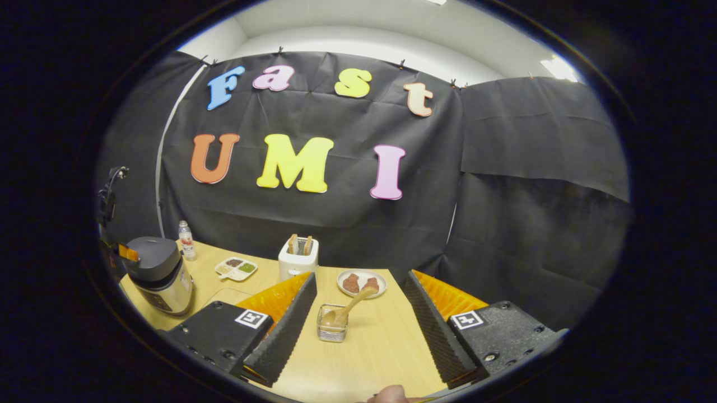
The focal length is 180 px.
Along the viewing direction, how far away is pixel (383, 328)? 16.3 inches.
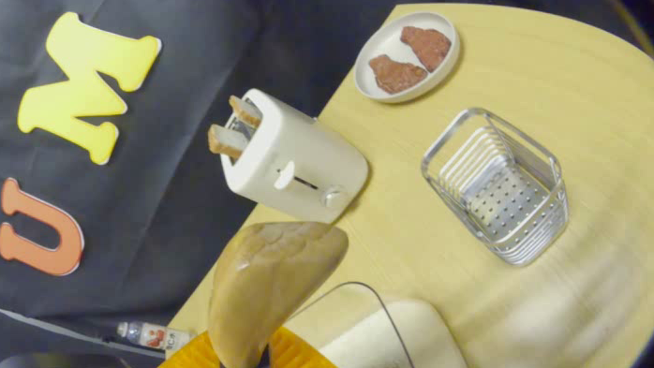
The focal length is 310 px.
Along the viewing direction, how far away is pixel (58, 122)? 19.4 inches.
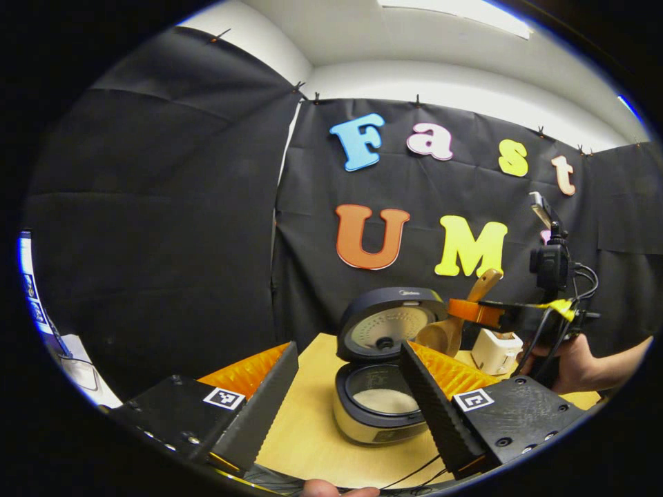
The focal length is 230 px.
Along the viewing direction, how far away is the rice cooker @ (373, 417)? 10.5 inches.
